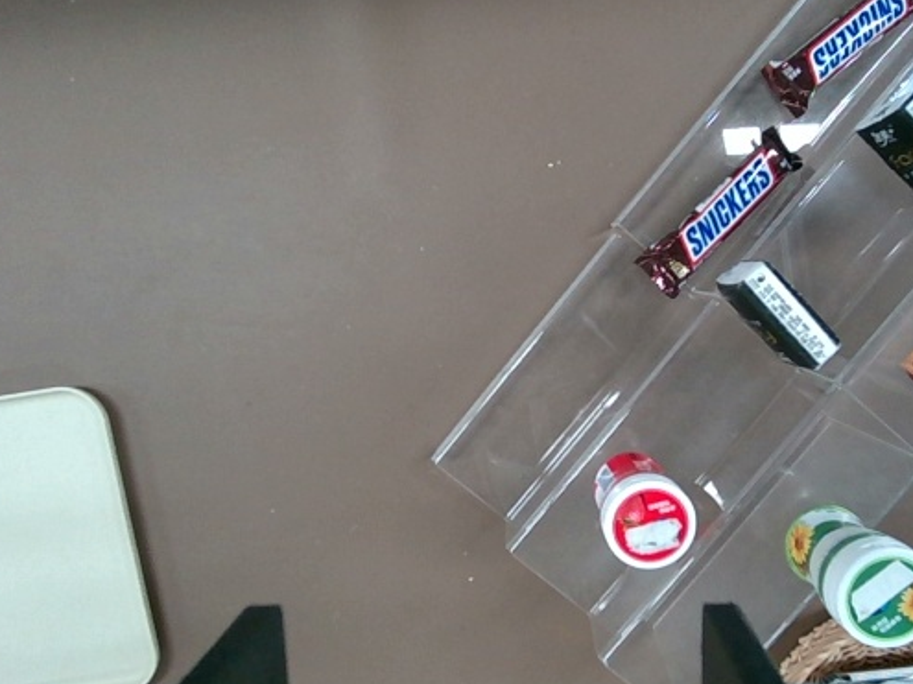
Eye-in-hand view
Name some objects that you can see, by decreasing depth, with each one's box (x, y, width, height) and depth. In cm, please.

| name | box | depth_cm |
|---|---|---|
| chocolate candy bar | [636, 127, 166, 172] | 49.9 |
| chocolate candy bar | [717, 262, 122, 109] | 42.1 |
| white red round container | [594, 452, 103, 118] | 39.7 |

